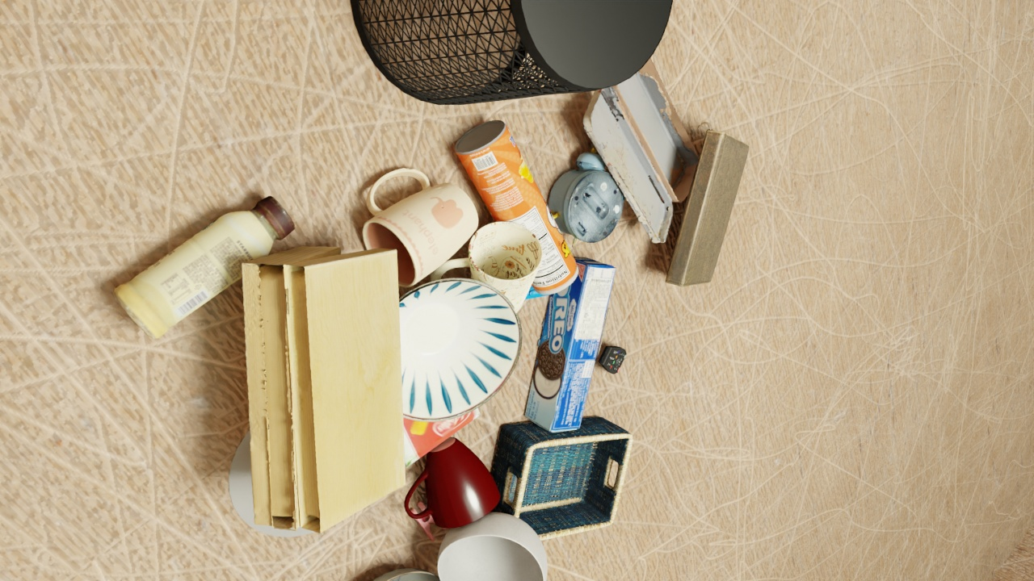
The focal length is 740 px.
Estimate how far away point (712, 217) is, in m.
0.998
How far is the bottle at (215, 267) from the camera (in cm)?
67.9
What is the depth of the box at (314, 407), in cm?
70.4
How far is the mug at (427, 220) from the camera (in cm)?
78.3
